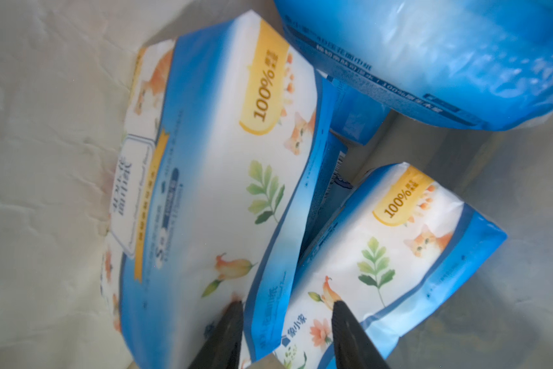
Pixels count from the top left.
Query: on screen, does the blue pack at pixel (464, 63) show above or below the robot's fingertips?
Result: In the image, the blue pack at pixel (464, 63) is above the robot's fingertips.
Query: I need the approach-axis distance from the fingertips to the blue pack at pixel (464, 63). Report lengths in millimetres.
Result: Looks like 39 millimetres.
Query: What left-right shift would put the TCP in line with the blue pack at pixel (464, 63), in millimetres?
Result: 72 millimetres to the right, approximately.
